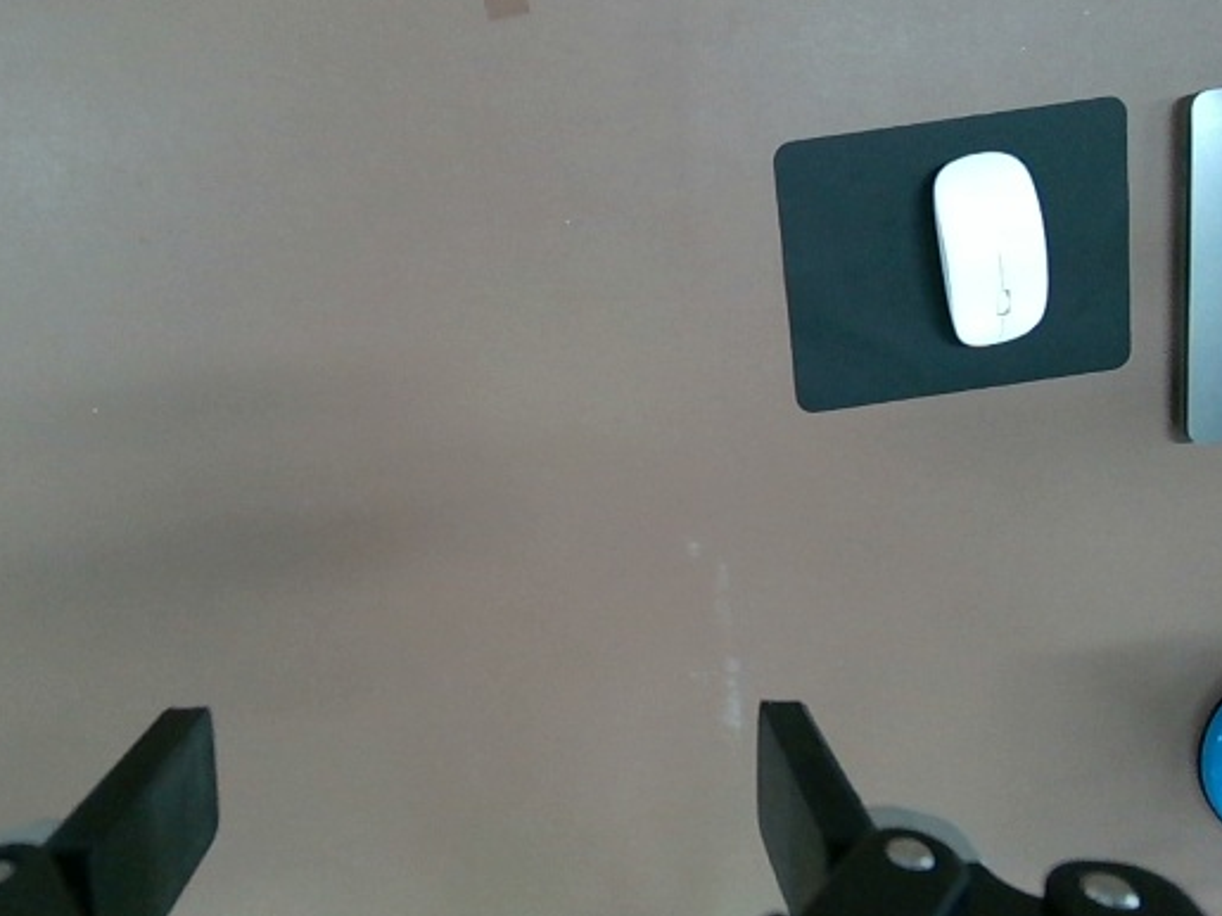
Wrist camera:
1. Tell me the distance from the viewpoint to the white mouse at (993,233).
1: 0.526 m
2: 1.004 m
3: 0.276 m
1
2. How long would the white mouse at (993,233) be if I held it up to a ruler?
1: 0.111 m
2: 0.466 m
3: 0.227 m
1
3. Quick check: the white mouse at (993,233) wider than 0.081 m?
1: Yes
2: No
2
